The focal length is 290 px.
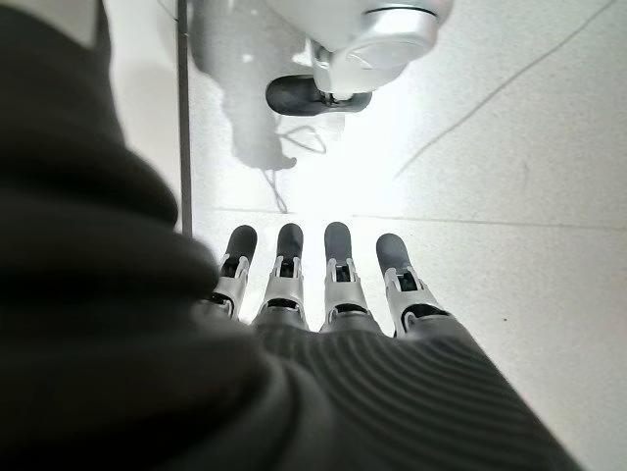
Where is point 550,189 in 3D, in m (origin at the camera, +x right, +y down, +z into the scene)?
(0.471, -0.087, 0.518)

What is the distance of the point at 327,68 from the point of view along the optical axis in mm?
274

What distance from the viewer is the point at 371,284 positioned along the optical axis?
1.890ft

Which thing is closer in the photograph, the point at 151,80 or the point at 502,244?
the point at 151,80

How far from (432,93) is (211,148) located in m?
0.404

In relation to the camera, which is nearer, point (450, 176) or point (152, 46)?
point (152, 46)

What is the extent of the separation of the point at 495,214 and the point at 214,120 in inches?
21.34

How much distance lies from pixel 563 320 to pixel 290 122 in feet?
2.132

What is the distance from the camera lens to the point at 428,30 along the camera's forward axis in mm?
201

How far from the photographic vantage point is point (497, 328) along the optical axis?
1.880 feet

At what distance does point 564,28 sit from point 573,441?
0.826m

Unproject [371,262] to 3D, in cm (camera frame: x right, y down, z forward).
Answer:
(16.3, 4.7, 56.7)

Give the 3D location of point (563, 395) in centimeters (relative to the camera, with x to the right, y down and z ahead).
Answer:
(57.4, 32.8, 59.0)

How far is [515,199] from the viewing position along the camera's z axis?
524mm

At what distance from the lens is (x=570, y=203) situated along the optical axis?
0.520 m

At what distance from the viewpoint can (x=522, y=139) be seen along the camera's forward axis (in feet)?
1.663

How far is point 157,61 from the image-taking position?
39.7 cm

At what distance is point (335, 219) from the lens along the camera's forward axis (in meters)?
0.556

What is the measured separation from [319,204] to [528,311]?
0.456 meters

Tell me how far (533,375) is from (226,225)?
0.692m

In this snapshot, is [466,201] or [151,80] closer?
[151,80]
